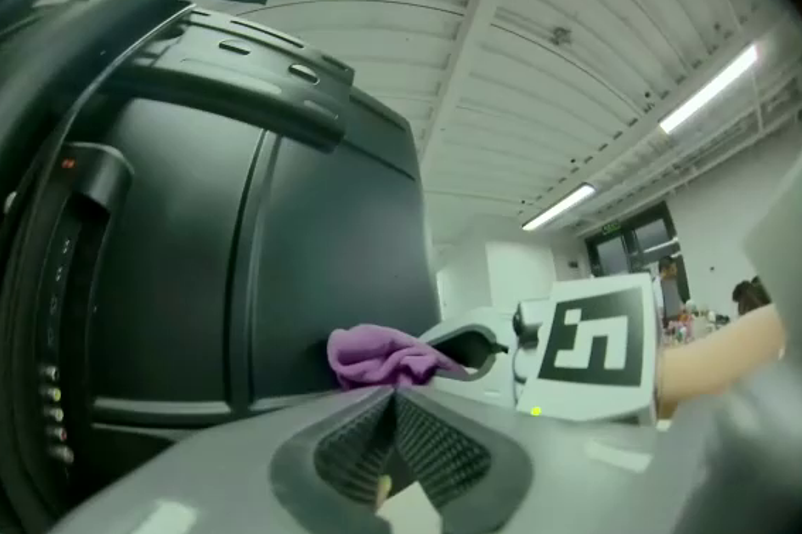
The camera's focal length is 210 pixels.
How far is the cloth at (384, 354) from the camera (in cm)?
18.5
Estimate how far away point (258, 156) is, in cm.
18.9
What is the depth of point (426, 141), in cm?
170.6
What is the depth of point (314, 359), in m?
0.181
